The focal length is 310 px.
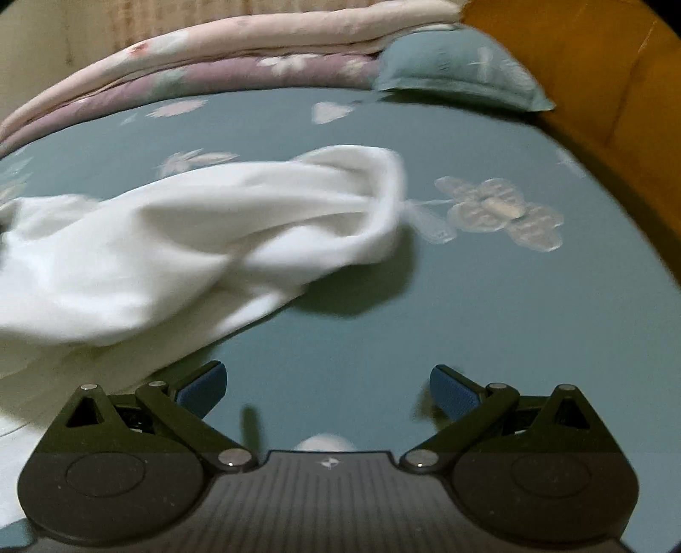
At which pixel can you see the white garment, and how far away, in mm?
(205,238), 178 mm

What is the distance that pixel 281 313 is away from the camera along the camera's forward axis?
212 millimetres

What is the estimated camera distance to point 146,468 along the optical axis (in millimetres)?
46

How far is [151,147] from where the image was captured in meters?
0.432

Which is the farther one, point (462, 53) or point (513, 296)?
point (462, 53)

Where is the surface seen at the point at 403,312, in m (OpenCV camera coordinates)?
(0.051, 0.014, 0.214)

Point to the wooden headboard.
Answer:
[595, 81]

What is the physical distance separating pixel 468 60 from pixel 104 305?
31.38 inches

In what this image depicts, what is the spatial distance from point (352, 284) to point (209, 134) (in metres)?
0.403

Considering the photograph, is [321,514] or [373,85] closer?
[321,514]

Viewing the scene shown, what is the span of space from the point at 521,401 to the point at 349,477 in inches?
2.41

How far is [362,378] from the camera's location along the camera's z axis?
0.594ft

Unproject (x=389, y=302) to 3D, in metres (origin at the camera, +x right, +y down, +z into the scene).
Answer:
(0.042, 0.007, 0.220)

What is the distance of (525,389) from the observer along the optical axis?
0.557 feet

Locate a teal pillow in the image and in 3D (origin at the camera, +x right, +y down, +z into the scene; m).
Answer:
(460,67), at (0.296, -0.505, 0.534)

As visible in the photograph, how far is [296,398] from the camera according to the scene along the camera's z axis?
0.565ft

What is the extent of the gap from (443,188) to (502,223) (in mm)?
82

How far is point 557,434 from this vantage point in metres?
0.052

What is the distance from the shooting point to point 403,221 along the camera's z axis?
0.285 metres
